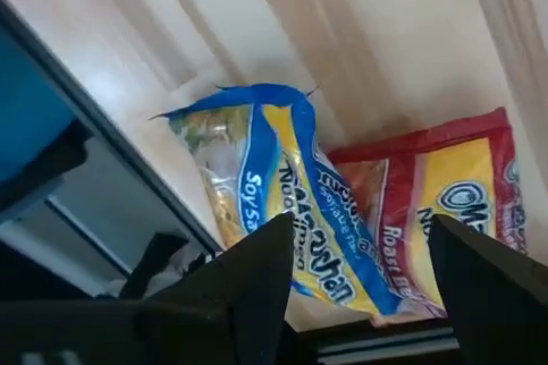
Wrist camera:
Prompt: For the dark red packet seen at (455,204) to stay on its side of the gripper but get farther away, must it move left or right in the camera's view?
Response: Right

Prompt: After the wrist spins the camera half a turn around its viewing axis, where would the blue packet seen at (262,204) be relative to the dark red packet seen at (455,204): left or right?
Response: Right

Prompt: If you had to nudge the blue packet seen at (262,204) out of the gripper's reach, which direction, right or left, in the camera frame would you nudge it?
Response: Left

